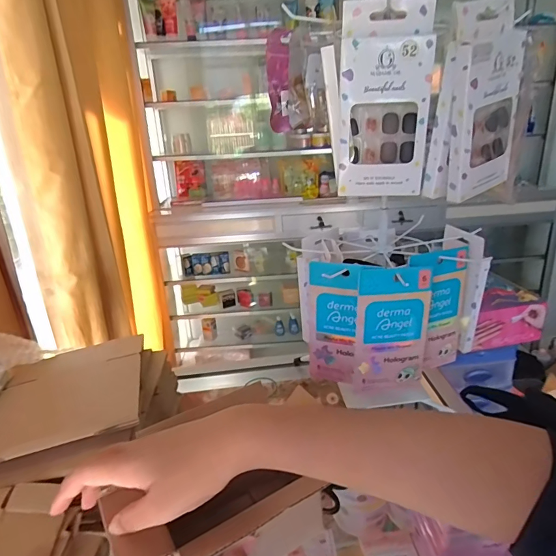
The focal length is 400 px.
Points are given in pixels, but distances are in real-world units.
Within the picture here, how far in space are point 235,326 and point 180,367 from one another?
0.354m

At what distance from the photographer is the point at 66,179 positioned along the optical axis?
1.043 meters

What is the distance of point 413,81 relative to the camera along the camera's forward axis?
30.2 cm

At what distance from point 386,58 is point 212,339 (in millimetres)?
1873

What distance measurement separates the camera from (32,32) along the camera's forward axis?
3.016ft

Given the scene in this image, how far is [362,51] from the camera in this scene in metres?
0.299

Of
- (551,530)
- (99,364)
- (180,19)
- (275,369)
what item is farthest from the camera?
(180,19)

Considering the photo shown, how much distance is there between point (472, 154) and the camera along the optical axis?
0.325 m

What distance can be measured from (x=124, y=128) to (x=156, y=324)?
0.753 m

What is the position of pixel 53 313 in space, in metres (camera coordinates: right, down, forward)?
(-0.638, 0.101, 1.158)

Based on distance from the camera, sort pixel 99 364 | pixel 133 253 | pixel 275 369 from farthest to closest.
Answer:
pixel 133 253 → pixel 275 369 → pixel 99 364

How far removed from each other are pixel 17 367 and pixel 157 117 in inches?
68.80

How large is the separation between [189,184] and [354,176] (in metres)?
1.860

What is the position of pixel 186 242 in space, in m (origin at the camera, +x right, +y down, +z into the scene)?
(-0.436, -0.170, 1.921)

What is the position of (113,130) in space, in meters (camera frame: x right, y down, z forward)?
(-0.548, -0.491, 1.345)

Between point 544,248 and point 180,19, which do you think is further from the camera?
point 544,248

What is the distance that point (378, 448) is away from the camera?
281mm

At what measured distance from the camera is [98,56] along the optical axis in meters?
1.252

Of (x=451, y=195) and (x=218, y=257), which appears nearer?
(x=451, y=195)

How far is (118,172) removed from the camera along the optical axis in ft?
4.581

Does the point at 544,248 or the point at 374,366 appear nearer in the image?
the point at 374,366

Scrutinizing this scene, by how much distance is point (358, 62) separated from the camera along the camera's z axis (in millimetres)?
303

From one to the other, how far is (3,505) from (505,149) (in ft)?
1.710
